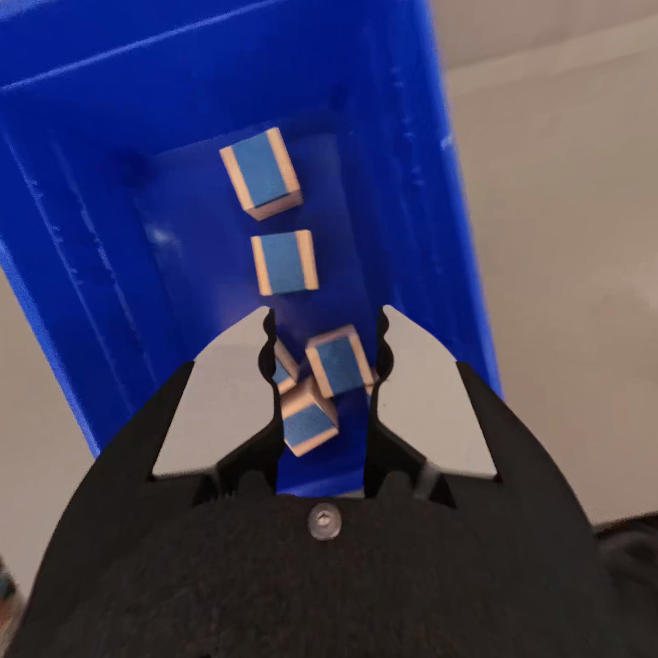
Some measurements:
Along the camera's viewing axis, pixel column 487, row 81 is 8.1 inches out.
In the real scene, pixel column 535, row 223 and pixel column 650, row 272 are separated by 4.3 inches, point to point.
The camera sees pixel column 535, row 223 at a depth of 8.7 inches.
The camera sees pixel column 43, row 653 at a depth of 1.5 inches.
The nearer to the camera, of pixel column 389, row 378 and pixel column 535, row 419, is pixel column 389, row 378.
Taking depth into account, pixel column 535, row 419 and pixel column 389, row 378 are 9.8 inches apart.
